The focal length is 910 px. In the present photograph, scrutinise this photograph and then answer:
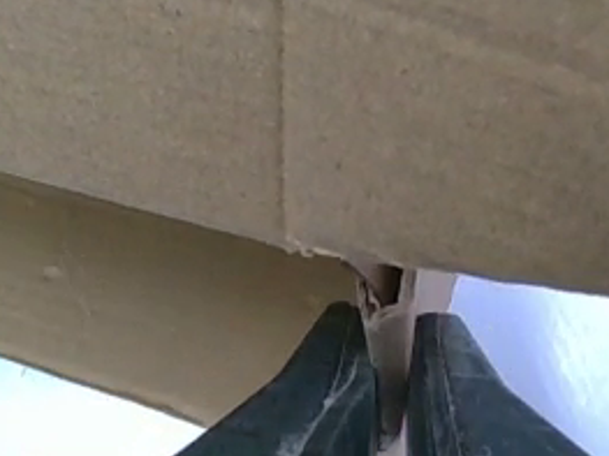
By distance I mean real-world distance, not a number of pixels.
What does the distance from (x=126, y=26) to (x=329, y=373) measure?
4.6 centimetres

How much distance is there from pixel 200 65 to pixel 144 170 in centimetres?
1.6

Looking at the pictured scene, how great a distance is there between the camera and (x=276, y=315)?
189 millimetres

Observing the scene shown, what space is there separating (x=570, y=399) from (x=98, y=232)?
0.410ft

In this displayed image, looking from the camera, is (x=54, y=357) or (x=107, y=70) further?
(x=54, y=357)

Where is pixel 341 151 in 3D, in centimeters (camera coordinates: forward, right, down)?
(8.7, 0.4, -0.7)

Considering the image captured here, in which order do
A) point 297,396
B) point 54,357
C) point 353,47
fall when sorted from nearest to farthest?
point 353,47 → point 297,396 → point 54,357

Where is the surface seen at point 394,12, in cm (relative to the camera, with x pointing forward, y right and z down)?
(7.6, 0.8, -1.8)

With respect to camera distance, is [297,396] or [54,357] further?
[54,357]

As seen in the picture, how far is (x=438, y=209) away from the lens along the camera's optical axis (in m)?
0.09

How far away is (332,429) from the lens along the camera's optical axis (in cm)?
9.1

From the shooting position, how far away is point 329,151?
8.8cm

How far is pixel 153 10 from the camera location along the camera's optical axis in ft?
0.29

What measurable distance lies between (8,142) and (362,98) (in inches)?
1.75

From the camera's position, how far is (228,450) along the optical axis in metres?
0.09

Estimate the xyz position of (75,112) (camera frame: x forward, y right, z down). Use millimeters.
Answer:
(99, -24, -12)

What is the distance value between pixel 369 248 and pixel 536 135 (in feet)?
0.07

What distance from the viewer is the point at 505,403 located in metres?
0.10

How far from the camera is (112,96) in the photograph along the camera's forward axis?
3.75 inches

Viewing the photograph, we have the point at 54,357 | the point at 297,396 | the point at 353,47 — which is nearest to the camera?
the point at 353,47

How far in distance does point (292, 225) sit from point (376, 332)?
1.44 inches

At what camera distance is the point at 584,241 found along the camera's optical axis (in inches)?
3.27
